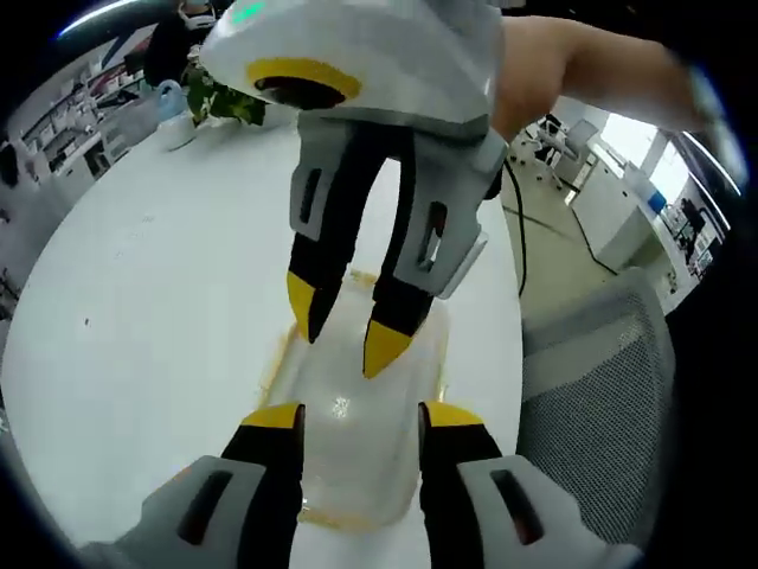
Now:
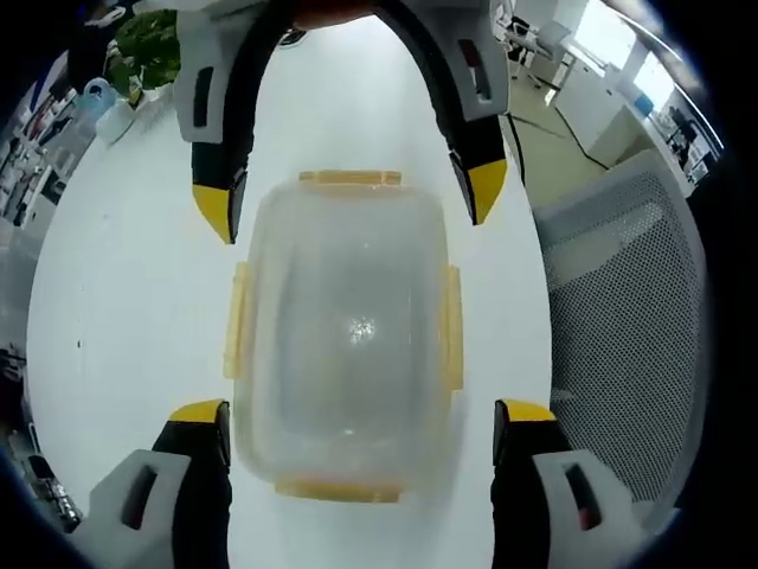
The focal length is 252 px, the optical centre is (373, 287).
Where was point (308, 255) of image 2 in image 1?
[328, 333]
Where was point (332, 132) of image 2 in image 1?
[366, 226]
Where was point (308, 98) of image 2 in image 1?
hidden
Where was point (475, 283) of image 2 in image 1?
[461, 381]
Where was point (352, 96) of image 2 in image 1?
[388, 194]
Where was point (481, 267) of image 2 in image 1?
[468, 368]
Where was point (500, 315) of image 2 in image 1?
[477, 409]
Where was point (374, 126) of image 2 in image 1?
hidden
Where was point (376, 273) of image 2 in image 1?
hidden
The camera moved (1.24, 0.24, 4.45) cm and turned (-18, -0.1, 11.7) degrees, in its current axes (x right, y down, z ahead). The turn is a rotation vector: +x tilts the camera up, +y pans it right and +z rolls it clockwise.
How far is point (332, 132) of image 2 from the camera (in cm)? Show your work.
Same point in image 1: (366, 226)
Lens distortion: too large to triangulate
Depth by eye: about 24.7 cm
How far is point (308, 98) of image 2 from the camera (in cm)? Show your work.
Same point in image 1: hidden, so can't triangulate
Depth by eye: about 27.0 cm
